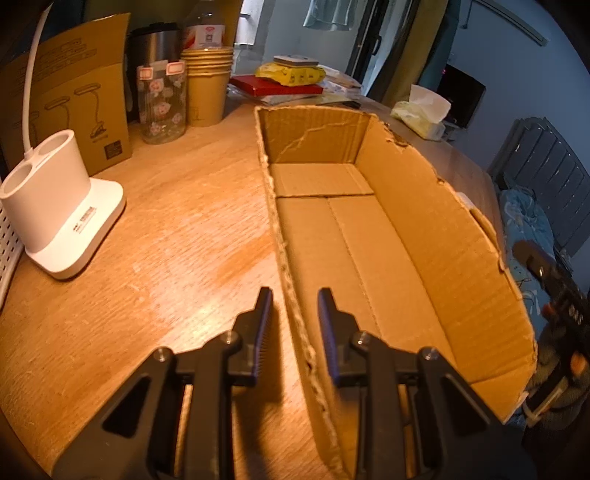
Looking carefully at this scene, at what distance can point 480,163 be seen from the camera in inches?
59.29

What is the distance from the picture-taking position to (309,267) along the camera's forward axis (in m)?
0.155

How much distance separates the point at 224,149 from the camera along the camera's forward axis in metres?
0.240

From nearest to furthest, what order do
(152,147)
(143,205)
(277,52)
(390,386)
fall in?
(390,386) → (143,205) → (152,147) → (277,52)

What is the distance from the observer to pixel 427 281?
0.153 meters

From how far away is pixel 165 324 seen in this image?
0.110m

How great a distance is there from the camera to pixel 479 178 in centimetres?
39.8

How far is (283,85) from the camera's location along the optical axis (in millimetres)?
363

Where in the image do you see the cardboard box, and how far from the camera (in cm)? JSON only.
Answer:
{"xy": [368, 236], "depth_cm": 18.0}

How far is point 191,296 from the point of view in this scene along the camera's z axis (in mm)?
126

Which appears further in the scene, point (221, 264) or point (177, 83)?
point (177, 83)

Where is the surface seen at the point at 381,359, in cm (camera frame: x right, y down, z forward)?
(3.0, 4.2, 6.5)

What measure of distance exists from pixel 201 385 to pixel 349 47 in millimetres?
2344

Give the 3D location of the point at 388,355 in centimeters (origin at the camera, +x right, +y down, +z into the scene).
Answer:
(3.3, 4.1, 6.7)

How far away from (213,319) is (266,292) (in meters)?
0.039

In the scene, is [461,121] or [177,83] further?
[461,121]

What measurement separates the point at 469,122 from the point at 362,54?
3.752 feet

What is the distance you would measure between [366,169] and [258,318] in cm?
19.0
